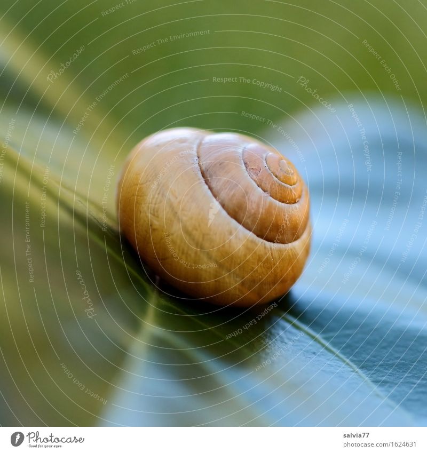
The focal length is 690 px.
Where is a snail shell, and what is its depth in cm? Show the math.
Location: (216, 214)
Edges: (126, 161), (302, 267)
Apparent span = √((302 − 126)² + (267 − 161)²) = 205 px
Physical span ≈ 2.0 cm
Distance = focal length × physical span / apparent span = 690 × 2.0 / 205 = 6.7 cm
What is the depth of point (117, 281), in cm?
7.1
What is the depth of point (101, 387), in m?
0.068
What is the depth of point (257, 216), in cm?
6.6
